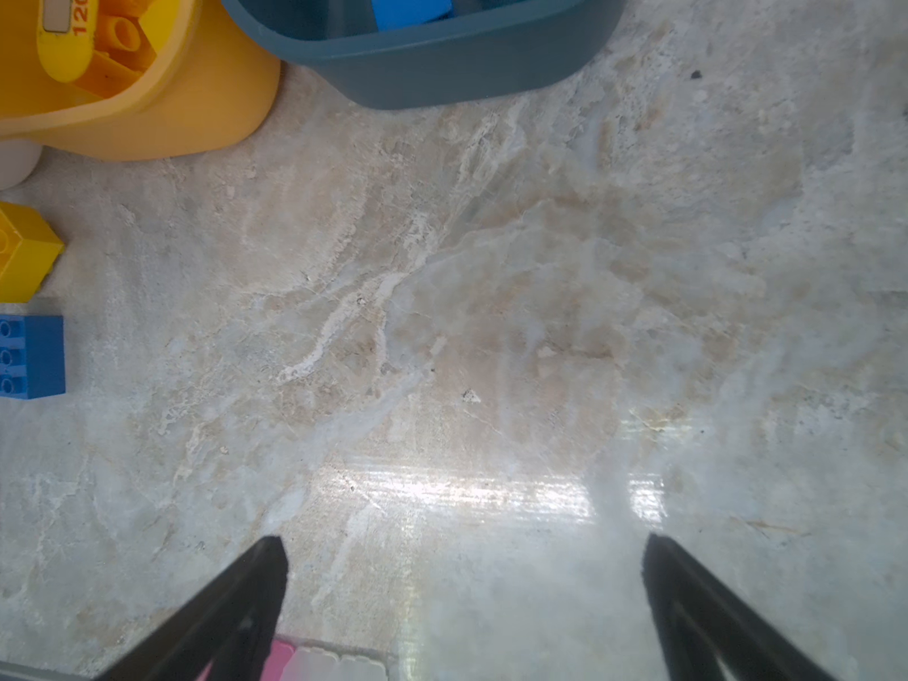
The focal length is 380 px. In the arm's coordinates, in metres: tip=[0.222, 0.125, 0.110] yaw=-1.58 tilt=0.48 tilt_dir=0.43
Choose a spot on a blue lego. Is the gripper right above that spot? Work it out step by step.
Blue lego: pixel (22, 356)
Where the gripper would land: (505, 441)
Error right in the picture ≈ -0.288 m
Error up in the picture ≈ 0.039 m
Picture right, in the arm's axes = (cos(yaw), sin(yaw)) = (cos(-1.58), sin(-1.58)) = (-0.009, -1.000)
Picture up, in the arm's axes = (-sin(yaw), cos(yaw)) = (1.000, -0.009)
Move = error right * picture right + error up * picture up = -0.288 * (-0.009, -1.000) + 0.039 * (1.000, -0.009) = (0.042, 0.288) m
New position = tip + move = (0.222, 0.125) + (0.042, 0.288) = (0.264, 0.413) m
Length of the move = sqrt(0.042^2 + 0.288^2) = 0.291 m
Lined up (within 0.02 m)? 0.291 >= 0.02, so no
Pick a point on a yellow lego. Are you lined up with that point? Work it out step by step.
Yellow lego: pixel (15, 247)
Where the gripper would land: (505, 441)
Error right in the picture ≈ -0.280 m
Error up in the picture ≈ 0.098 m
Picture right, in the arm's axes = (cos(yaw), sin(yaw)) = (cos(-1.58), sin(-1.58)) = (-0.009, -1.000)
Picture up, in the arm's axes = (-sin(yaw), cos(yaw)) = (1.000, -0.009)
Move = error right * picture right + error up * picture up = -0.280 * (-0.009, -1.000) + 0.098 * (1.000, -0.009) = (0.101, 0.279) m
New position = tip + move = (0.222, 0.125) + (0.101, 0.279) = (0.323, 0.404) m
Length of the move = sqrt(0.101^2 + 0.279^2) = 0.297 m
Lined up (within 0.02 m)? 0.297 >= 0.02, so no
